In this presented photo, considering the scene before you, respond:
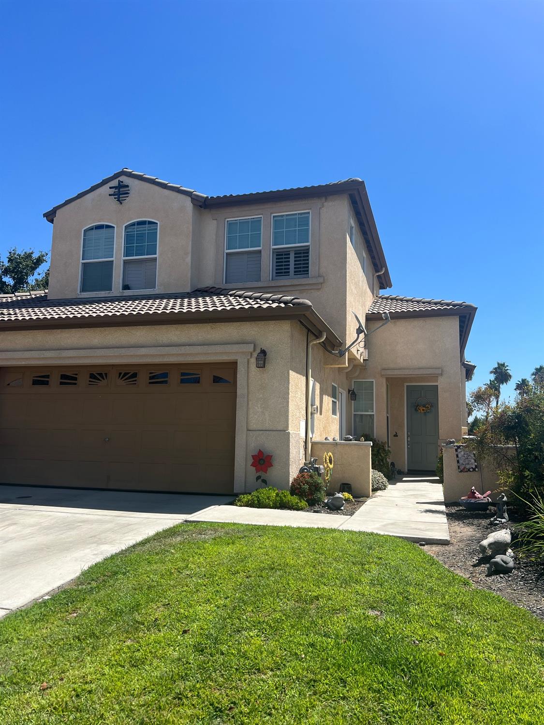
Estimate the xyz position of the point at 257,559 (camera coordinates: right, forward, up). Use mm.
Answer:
(-145, 5410, -2039)

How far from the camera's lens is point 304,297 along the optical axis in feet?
42.3

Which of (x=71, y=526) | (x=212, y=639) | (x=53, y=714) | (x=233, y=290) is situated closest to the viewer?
(x=53, y=714)

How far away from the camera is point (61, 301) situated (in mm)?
13914

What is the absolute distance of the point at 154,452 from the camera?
1068 centimetres

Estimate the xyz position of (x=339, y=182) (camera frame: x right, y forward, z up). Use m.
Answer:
(1.65, 12.73, 4.39)

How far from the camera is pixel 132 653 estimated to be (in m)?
3.58

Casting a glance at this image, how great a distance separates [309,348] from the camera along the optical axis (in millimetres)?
11234

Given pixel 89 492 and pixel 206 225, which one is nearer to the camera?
pixel 89 492

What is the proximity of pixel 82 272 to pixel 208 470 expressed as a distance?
7.29m

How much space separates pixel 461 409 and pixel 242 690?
13.6 meters

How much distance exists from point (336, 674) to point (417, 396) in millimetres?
14963

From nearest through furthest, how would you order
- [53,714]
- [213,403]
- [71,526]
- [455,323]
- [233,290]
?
1. [53,714]
2. [71,526]
3. [213,403]
4. [233,290]
5. [455,323]

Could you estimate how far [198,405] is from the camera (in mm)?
10539

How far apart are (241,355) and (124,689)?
7272 millimetres

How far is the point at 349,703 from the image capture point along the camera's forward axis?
3.01m

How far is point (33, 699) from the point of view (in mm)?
3141

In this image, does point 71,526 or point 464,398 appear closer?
point 71,526

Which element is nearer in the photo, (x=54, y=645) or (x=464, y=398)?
(x=54, y=645)

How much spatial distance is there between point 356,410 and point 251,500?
824cm

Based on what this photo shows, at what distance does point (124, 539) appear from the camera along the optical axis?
21.7 feet

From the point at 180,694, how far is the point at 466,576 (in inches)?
132

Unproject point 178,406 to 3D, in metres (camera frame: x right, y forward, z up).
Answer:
(-1.91, 10.66, -0.89)
